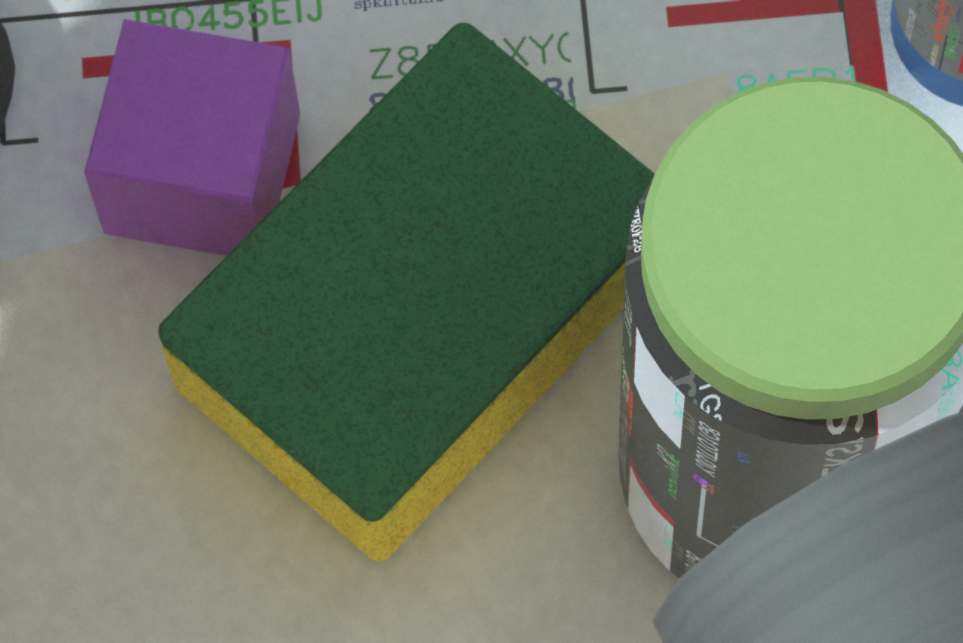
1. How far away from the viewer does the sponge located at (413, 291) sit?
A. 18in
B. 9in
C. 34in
C. 34in
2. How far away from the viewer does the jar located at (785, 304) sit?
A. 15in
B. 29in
B. 29in
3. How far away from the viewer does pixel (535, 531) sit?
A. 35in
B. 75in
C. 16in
A. 35in
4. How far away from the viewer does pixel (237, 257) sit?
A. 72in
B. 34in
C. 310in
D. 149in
B. 34in
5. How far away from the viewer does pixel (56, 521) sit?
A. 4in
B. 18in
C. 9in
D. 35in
D. 35in
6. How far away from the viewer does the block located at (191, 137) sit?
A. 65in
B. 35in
B. 35in
